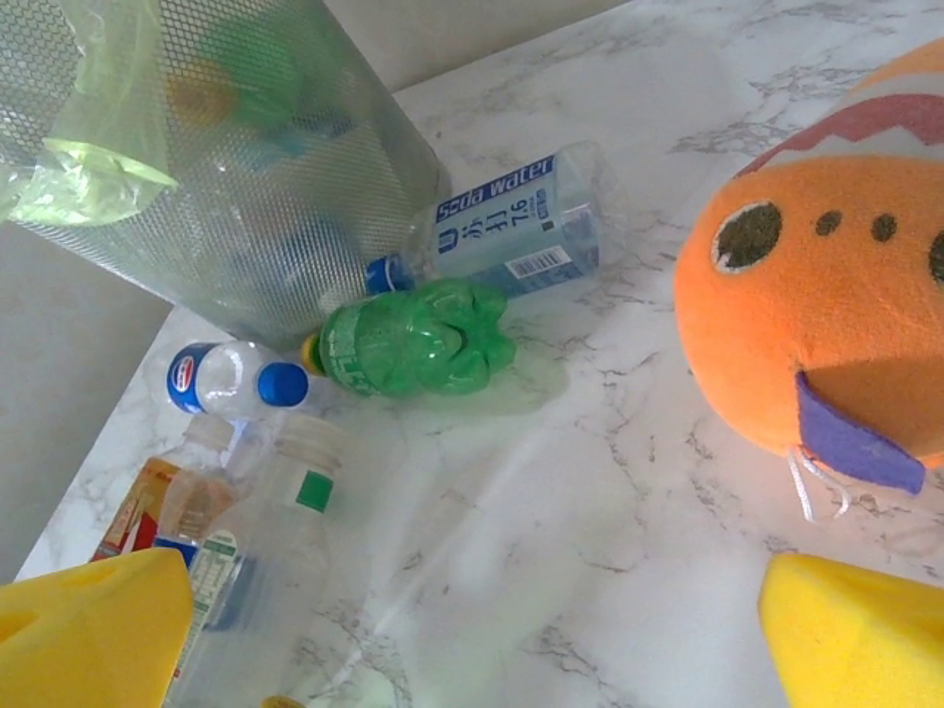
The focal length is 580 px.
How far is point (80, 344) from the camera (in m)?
0.64
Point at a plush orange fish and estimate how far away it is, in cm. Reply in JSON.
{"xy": [811, 272], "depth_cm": 15.5}
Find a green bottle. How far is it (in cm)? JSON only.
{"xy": [434, 339], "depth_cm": 28.6}
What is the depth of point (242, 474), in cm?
41.6
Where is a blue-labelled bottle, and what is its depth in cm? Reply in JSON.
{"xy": [525, 232], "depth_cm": 29.2}
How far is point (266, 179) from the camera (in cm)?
31.6
